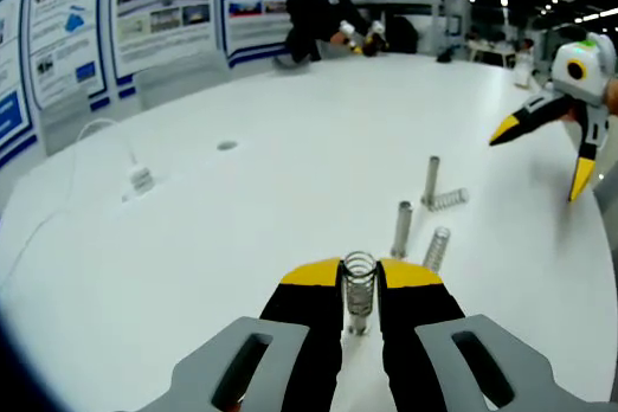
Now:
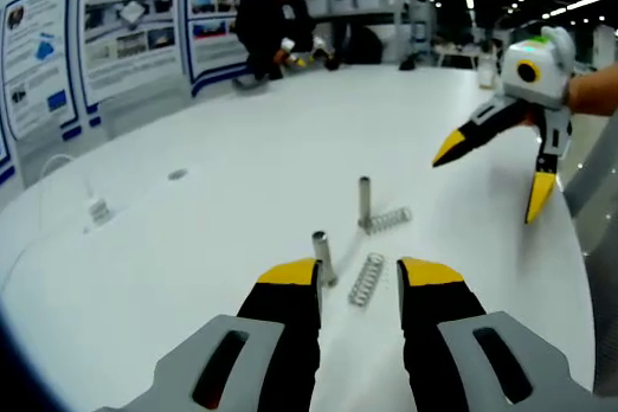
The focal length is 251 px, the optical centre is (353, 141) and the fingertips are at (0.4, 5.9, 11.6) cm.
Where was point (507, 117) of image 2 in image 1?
[553, 110]
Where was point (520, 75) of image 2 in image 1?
[569, 72]
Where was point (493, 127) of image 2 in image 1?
[541, 117]
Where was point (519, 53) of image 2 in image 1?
[569, 53]
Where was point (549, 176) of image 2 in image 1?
[590, 163]
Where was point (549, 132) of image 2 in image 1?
[591, 125]
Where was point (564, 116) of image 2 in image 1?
[602, 114]
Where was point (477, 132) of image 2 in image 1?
[528, 118]
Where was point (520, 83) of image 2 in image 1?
[568, 79]
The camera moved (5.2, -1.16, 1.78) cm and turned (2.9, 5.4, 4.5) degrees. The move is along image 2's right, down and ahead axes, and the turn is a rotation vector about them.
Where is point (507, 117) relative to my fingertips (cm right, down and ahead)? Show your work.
Match in image 1: (553, 110)
Lens distortion: too large to triangulate
Depth by eye ≈ 24.7 cm
Right of the camera ≈ 17.5 cm
Down from the camera ≈ -2.7 cm
Offset = (right, down, depth) − fingertips = (17.5, -2.7, 24.7) − (0.4, 5.9, 11.6) = (17.1, -8.6, 13.1) cm
Between the fingers? no
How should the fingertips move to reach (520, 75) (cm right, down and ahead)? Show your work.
Match in image 1: (569, 72)
Lens distortion: too large to triangulate
Depth by eye ≈ 21.4 cm
Right of the camera ≈ 17.4 cm
Down from the camera ≈ -7.0 cm
Offset = (right, down, depth) − fingertips = (17.4, -7.0, 21.4) − (0.4, 5.9, 11.6) = (17.0, -12.9, 9.8) cm
Between the fingers? no
